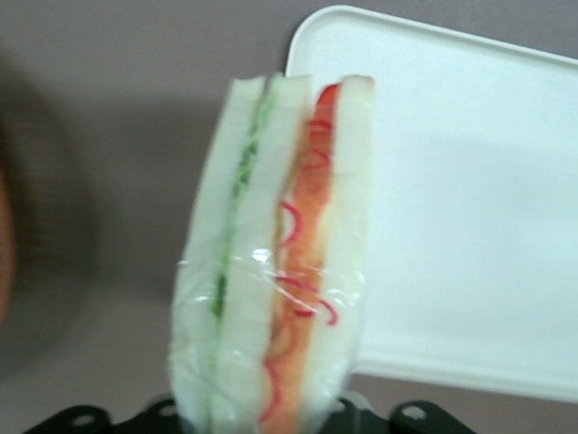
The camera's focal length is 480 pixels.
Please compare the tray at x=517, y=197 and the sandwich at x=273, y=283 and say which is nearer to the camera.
sandwich
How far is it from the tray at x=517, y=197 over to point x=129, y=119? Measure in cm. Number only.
28.8
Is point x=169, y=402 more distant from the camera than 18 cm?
No.
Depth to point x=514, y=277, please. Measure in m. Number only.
0.368
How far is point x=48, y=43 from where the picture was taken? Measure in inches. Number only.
12.8
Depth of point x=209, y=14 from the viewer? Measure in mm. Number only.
318
